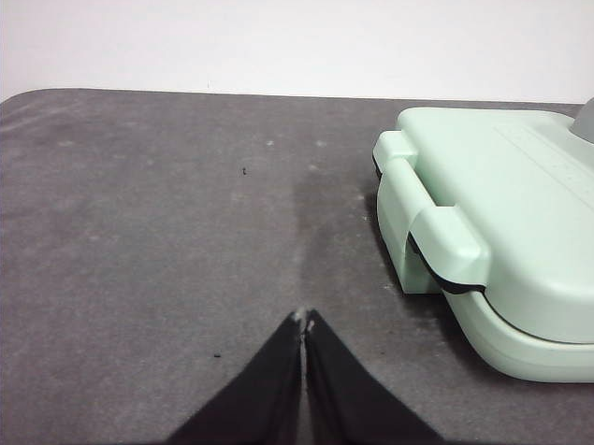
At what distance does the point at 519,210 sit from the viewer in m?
0.24

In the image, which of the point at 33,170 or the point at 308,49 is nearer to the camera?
the point at 33,170

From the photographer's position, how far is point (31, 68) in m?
0.66

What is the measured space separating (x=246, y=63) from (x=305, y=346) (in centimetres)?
63.3

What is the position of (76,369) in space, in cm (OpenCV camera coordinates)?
(-12.6, 8.4, 24.5)

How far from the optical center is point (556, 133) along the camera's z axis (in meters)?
0.34

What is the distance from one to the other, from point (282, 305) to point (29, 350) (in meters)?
0.15

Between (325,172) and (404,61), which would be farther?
(404,61)

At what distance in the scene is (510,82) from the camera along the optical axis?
709 mm

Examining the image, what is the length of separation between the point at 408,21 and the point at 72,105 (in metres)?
0.51

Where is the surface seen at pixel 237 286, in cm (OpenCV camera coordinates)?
(-4.3, 4.6, 30.8)

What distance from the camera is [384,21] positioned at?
2.134 ft

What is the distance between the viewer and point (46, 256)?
328 mm

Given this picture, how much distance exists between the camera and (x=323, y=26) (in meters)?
0.65

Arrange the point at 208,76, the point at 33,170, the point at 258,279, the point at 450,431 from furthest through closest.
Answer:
the point at 208,76
the point at 33,170
the point at 258,279
the point at 450,431

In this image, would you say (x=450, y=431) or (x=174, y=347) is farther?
(x=174, y=347)

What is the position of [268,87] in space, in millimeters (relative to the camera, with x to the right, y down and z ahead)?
(-45, -220, 691)

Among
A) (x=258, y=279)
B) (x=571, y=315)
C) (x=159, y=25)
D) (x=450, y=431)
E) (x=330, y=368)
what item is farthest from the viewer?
(x=159, y=25)

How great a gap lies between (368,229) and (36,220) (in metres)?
0.28

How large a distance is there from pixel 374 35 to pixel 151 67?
13.76 inches

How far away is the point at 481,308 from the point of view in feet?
0.73

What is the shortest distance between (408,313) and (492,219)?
91 millimetres

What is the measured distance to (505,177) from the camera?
27.4cm
